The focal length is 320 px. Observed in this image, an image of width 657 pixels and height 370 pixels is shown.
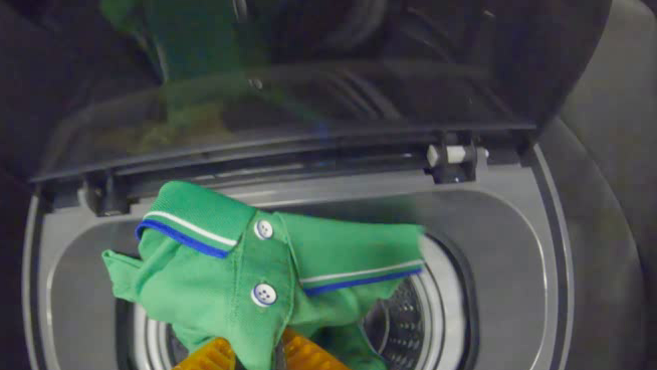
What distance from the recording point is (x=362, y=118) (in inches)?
6.70

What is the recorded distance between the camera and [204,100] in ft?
0.47

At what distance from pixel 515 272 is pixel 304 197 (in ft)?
0.51

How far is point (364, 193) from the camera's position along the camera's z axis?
0.19 metres

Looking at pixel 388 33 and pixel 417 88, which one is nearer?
pixel 388 33

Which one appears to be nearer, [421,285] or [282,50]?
[282,50]

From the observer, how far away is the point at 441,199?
204 mm

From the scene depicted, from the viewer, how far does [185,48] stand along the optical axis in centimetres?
11.3

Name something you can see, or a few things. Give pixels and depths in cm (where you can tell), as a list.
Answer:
- green polo shirt (225,270)
- top-loading washing machine (516,259): 18.6 cm

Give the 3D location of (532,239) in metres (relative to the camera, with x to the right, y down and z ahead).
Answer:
(0.137, 0.037, 0.178)

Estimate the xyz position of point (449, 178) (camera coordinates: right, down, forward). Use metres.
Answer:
(0.078, -0.006, 0.196)

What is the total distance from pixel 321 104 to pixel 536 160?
15.9 centimetres

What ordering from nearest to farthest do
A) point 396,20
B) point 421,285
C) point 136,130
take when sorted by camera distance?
1. point 396,20
2. point 136,130
3. point 421,285

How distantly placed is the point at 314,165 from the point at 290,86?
0.206 ft

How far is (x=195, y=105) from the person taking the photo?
14.5 centimetres

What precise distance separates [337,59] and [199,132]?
84mm

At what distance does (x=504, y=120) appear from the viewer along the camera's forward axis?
0.590ft

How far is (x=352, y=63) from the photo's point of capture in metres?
0.14
